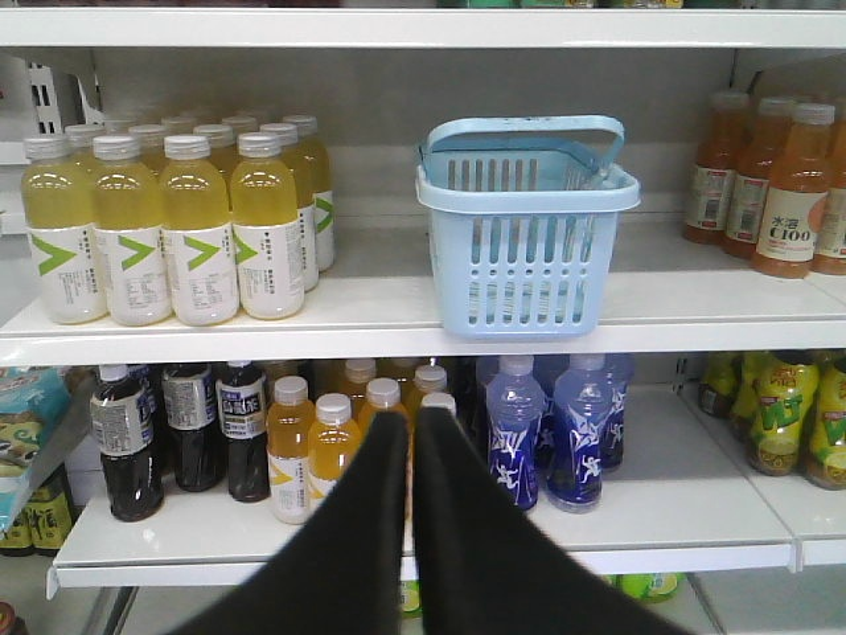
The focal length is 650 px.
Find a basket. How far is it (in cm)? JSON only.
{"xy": [522, 271], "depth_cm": 59.3}
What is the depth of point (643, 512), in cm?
84.0
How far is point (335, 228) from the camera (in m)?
0.965
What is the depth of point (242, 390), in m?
0.794
